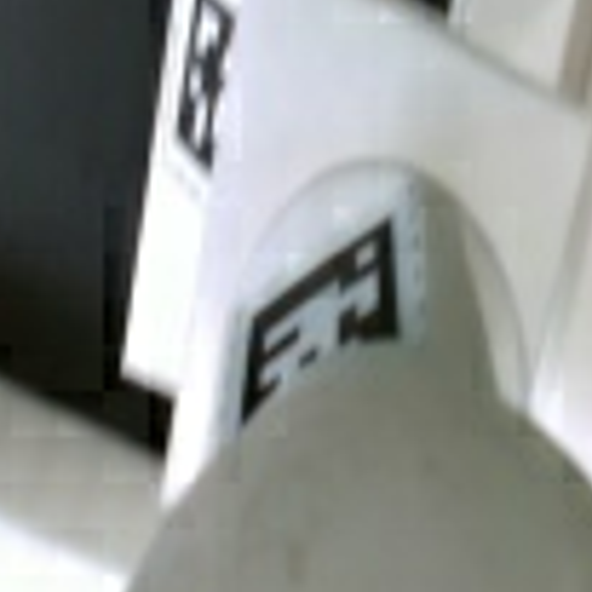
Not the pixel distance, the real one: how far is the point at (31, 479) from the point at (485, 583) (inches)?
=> 6.0 in
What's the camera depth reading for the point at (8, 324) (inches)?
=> 8.5 in
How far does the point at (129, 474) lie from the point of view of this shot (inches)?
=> 8.2 in
